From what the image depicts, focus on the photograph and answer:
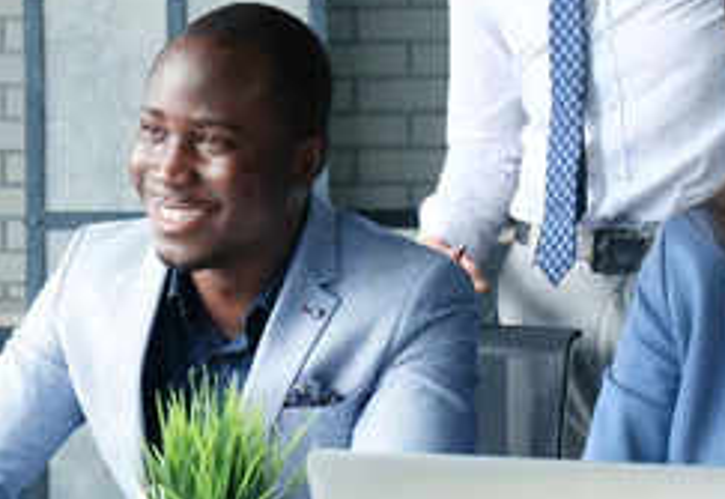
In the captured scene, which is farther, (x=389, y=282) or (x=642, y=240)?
(x=642, y=240)

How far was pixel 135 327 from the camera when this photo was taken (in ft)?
8.16

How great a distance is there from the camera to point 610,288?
11.0 feet

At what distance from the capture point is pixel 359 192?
5.77 meters

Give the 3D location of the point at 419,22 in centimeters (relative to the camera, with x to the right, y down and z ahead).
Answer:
(16, -67, 577)

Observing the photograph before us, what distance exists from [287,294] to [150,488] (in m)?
0.74

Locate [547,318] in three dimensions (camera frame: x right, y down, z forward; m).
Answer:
(0.32, 0.12, 3.44)

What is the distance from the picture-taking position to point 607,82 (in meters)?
3.37

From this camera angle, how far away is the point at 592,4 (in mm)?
3381

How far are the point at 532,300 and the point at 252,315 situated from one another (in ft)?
3.34

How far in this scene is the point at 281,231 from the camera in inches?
100

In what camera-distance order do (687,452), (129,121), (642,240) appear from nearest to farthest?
(687,452)
(642,240)
(129,121)

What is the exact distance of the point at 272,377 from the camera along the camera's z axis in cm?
244

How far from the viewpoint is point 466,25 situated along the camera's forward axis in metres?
3.60

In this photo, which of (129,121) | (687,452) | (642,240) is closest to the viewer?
(687,452)

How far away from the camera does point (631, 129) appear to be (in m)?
3.34

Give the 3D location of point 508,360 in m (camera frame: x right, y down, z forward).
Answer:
(0.20, 0.15, 2.65)

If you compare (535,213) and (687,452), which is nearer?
(687,452)

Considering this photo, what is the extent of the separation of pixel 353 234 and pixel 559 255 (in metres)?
0.82

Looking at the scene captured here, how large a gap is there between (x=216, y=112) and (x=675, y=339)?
637 mm

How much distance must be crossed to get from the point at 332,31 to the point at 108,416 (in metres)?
3.36

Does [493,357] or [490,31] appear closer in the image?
[493,357]

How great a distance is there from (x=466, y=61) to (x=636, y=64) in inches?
14.5
